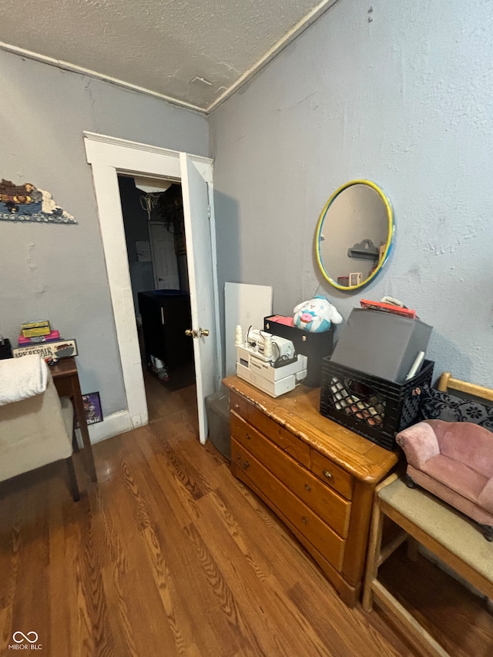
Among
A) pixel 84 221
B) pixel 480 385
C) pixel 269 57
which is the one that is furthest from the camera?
pixel 84 221

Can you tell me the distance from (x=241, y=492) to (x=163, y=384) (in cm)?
161

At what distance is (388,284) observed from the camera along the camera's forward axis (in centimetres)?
115

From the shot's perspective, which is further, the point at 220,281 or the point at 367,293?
the point at 220,281

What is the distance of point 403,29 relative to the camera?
968mm

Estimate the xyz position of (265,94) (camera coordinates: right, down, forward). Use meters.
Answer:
(0.11, -1.33, 1.51)

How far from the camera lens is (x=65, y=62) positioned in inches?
56.9

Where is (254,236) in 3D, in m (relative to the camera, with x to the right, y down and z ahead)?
(0.05, -0.61, 1.76)

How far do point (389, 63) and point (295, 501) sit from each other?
1815 mm

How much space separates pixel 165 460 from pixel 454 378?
1.72m

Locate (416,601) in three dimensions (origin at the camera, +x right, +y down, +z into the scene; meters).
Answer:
(0.67, 1.08, 1.05)

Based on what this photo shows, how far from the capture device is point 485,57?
820 mm

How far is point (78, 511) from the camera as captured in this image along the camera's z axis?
1454 millimetres

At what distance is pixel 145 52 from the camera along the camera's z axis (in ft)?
4.52

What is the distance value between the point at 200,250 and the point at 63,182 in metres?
0.88

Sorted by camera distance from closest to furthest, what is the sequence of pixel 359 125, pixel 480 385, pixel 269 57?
pixel 480 385, pixel 359 125, pixel 269 57

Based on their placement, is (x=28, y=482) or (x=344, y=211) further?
(x=28, y=482)

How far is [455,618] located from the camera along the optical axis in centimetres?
100

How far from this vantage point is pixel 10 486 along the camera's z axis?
63.3 inches

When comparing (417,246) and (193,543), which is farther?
(193,543)

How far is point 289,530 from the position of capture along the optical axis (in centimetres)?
134

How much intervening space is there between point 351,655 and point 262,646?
1.01 feet

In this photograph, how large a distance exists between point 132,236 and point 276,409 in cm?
410
